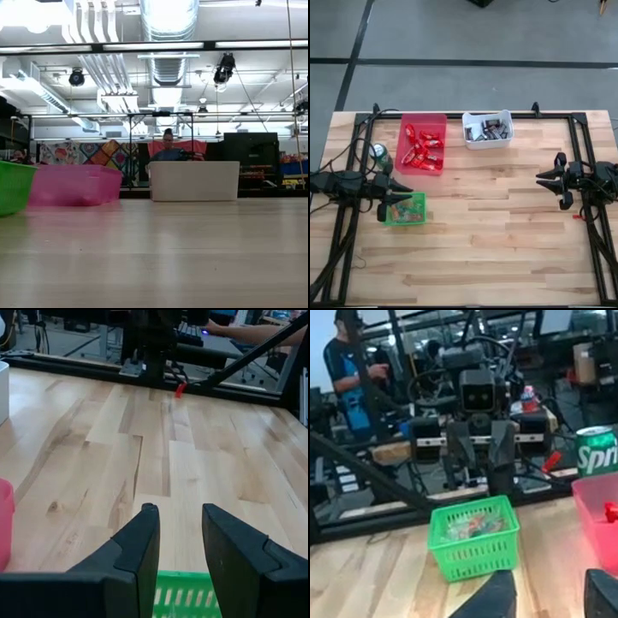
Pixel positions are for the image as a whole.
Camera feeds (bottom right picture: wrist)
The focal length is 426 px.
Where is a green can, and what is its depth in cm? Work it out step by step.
Location: (597, 450)
Edges: (595, 426), (599, 472)
Span in the image = sqrt((599 - 595)^2 + (472 - 426)^2) = 46 px
Real span ≈ 7.0 cm
Depth = focal length * real span / span in the image = 426 * 7.0 / 46 = 64.8 cm
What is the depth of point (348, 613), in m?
0.500
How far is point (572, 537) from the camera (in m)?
0.595
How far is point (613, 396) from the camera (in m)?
4.102
